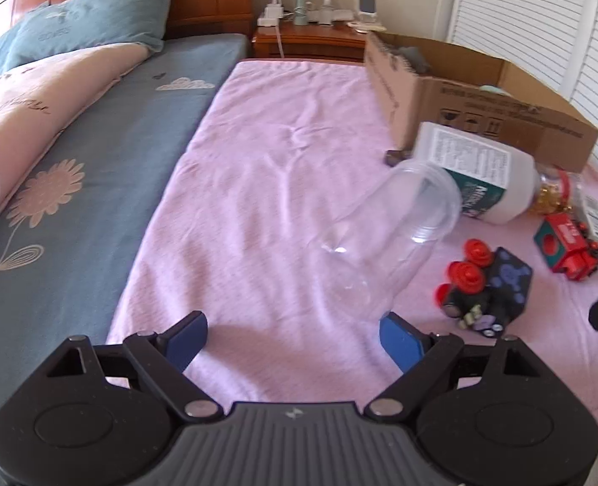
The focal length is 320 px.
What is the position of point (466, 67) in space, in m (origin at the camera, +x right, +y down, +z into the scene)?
(0.274, -0.284, 0.399)

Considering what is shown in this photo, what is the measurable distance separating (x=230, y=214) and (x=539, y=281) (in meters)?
0.228

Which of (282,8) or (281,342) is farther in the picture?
(282,8)

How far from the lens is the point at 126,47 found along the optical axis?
62.1cm

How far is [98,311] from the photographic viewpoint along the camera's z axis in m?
0.242

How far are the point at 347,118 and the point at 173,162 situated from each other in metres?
0.240

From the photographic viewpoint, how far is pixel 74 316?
235mm

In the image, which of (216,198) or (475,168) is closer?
(475,168)

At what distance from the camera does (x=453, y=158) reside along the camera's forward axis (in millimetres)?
172

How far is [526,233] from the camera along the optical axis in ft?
0.687

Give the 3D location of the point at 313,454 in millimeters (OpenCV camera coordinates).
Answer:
(3, 38, 47)

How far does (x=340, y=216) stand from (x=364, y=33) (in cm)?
100.5

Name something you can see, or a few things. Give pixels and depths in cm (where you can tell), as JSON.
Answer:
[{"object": "clear plastic cup", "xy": [390, 237]}, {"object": "white bottle", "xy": [475, 174], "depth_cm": 16.9}, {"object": "wooden nightstand", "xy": [310, 39], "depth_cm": 80.7}, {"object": "pink cloth", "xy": [281, 195], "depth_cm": 22.6}, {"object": "blue sheet", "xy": [99, 157], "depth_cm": 39.8}]

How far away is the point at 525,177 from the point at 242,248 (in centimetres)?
18.8

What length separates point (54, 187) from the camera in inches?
13.86

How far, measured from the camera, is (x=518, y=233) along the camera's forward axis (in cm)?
20.8

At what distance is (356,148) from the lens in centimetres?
27.0

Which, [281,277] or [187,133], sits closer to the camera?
[281,277]
